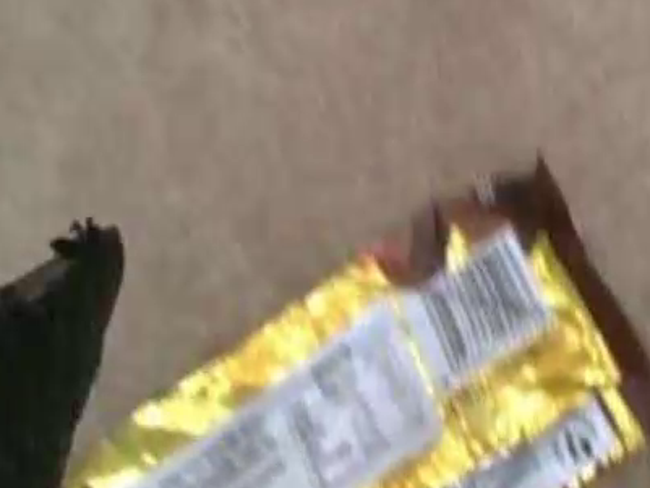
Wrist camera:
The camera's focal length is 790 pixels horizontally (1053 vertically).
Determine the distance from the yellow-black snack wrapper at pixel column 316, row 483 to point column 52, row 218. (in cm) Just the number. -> 9.5
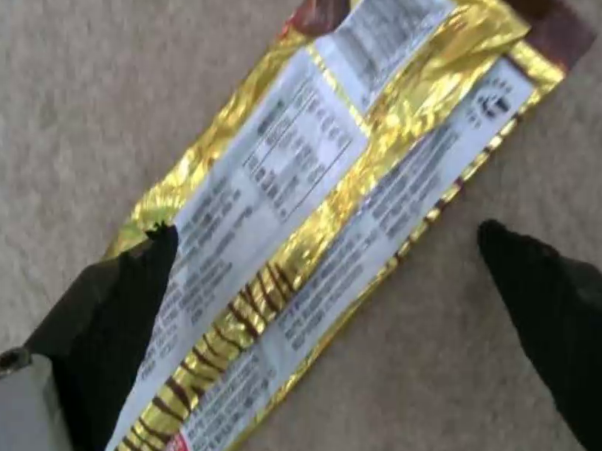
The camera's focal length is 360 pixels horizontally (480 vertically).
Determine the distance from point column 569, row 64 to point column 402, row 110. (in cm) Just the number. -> 5.0
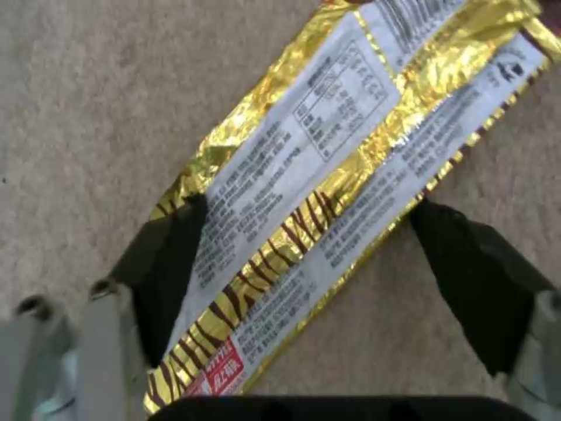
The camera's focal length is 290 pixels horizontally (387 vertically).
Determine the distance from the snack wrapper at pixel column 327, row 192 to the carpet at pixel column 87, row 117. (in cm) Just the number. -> 10.2
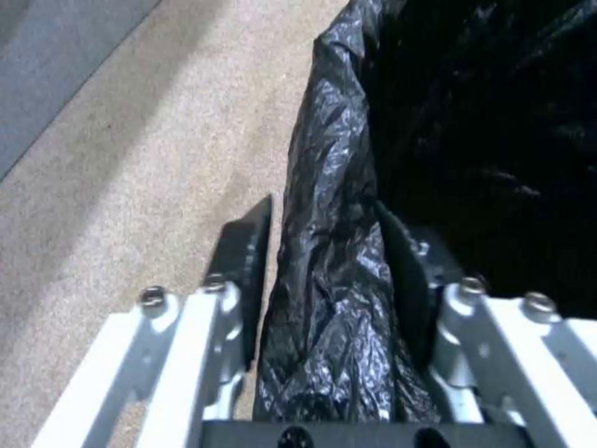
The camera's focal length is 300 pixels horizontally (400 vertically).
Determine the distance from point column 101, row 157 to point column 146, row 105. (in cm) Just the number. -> 7.9
